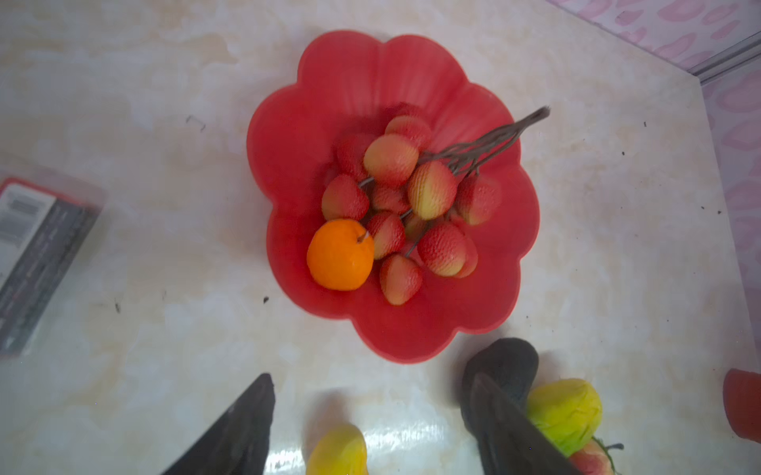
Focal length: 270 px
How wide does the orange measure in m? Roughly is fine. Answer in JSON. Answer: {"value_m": 0.05}
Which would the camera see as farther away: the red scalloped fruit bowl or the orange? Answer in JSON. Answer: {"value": "red scalloped fruit bowl"}
